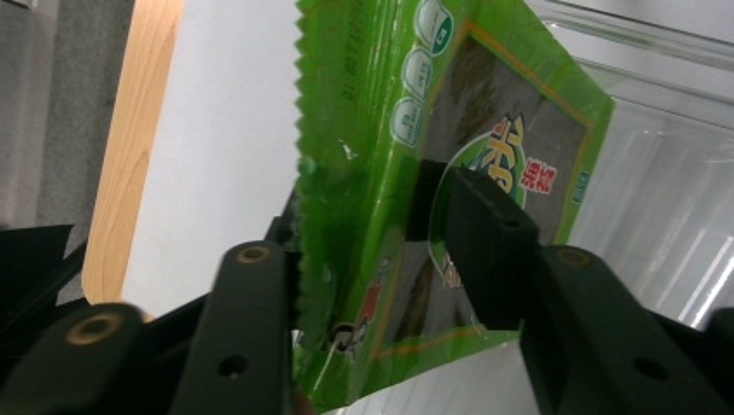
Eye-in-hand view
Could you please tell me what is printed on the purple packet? The packet is actually green, and it has Chinese characters and a dark picture printed on it.
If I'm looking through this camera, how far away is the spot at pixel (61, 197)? 122.0cm
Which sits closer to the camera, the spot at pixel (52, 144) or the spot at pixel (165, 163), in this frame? the spot at pixel (165, 163)
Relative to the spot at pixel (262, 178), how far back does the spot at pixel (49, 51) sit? 93.8cm
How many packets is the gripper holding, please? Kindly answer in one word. One
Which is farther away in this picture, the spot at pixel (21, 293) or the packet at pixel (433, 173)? the spot at pixel (21, 293)
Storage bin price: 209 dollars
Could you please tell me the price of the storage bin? The storage bin costs 209 dollars.
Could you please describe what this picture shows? A black gripper is holding a shiny green snack packet above a white surface with a wooden edge, next to a clear plastic container.
